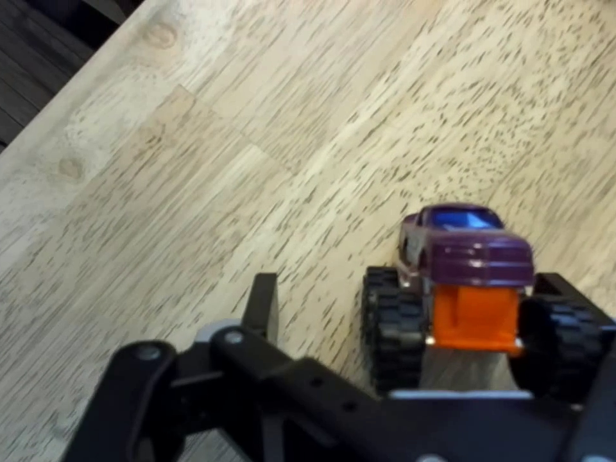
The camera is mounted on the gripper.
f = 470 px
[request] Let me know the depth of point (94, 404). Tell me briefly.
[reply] 9.2 centimetres from the camera.
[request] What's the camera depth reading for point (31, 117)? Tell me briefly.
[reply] Approximately 123.1 centimetres.
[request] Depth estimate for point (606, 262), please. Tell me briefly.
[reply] 16.9 centimetres or so.
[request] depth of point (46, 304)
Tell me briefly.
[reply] Depth: 18.3 centimetres.
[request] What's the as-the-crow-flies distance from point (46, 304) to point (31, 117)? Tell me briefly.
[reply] 125.4 centimetres
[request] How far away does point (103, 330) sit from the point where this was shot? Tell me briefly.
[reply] I'd say 17.9 centimetres.
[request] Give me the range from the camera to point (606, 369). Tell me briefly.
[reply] Looks like 9.4 centimetres.
